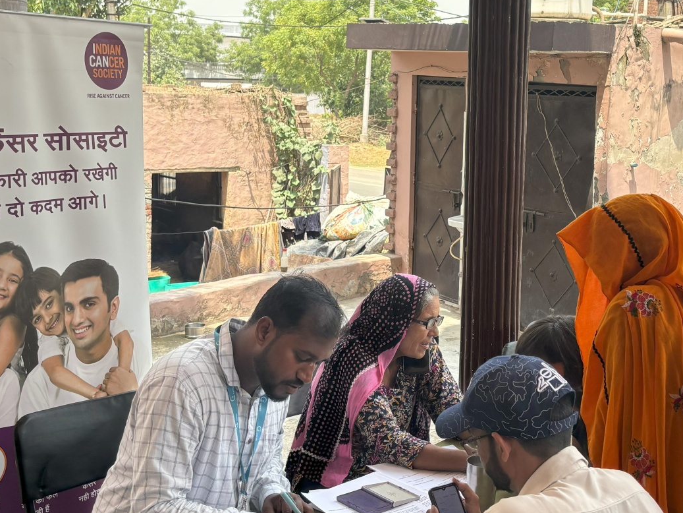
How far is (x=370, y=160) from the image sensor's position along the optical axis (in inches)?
1316

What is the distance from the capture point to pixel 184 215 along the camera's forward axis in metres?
16.0

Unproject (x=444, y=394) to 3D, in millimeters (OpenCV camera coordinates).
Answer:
(384, 503, 3143)

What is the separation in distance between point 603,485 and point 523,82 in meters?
1.58

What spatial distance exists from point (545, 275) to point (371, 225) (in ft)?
13.5

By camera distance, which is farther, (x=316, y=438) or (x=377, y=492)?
(x=316, y=438)

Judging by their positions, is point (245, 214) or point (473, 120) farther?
point (245, 214)

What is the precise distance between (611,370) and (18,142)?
2.04 metres

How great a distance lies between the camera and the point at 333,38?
37544 mm

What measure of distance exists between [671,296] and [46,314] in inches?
82.5

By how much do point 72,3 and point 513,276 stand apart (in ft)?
63.2

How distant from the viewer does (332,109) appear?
1495 inches

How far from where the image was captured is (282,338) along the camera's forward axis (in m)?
2.24

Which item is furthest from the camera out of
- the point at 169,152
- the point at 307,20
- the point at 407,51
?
the point at 307,20

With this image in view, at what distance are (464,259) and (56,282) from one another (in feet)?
4.69

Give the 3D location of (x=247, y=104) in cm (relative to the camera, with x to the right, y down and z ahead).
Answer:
(-136, -224, 1261)

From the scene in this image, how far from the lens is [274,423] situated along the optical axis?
2610 mm

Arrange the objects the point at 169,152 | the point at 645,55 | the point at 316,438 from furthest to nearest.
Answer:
the point at 169,152 → the point at 645,55 → the point at 316,438

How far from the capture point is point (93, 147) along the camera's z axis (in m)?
3.18

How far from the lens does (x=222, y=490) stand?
7.87 ft

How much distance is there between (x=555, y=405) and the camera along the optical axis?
170 cm

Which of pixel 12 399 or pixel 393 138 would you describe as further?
pixel 393 138

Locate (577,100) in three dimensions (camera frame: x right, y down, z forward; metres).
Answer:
(2.22, -1.47, 7.71)
